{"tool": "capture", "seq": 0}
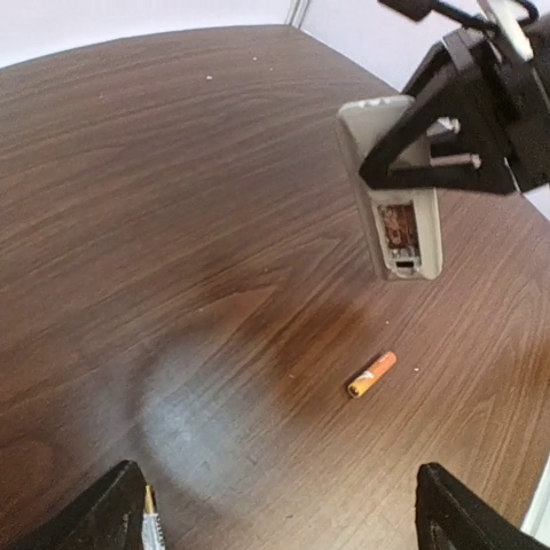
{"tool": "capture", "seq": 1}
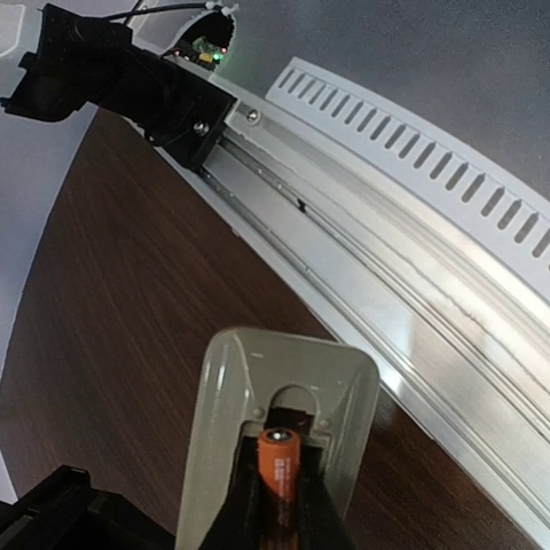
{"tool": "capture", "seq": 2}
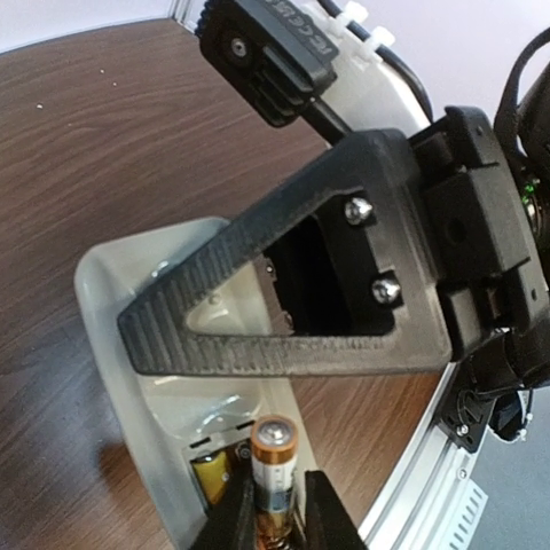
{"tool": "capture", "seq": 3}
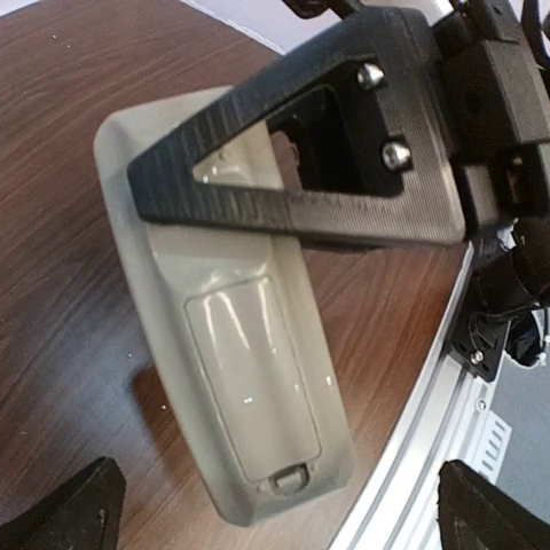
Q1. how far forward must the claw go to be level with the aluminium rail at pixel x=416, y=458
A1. 5.4 in.

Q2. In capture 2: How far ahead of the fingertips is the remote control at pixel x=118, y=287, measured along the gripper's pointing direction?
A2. 0.7 in.

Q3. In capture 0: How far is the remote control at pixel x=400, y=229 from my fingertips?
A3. 6.8 in.

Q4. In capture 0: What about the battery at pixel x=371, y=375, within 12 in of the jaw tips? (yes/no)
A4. Yes.

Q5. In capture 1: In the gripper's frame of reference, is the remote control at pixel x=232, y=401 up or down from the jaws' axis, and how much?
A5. Up by 0.9 in.

